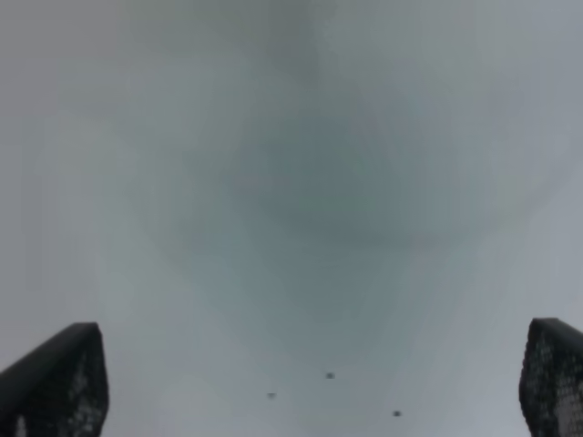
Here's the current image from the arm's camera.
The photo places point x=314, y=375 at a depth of 250 mm.
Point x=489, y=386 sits 246 mm from the camera.
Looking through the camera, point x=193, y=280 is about 250 mm away.
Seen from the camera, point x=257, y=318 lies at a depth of 249 mm.
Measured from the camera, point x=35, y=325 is 254 mm away.
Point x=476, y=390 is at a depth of 246 mm.
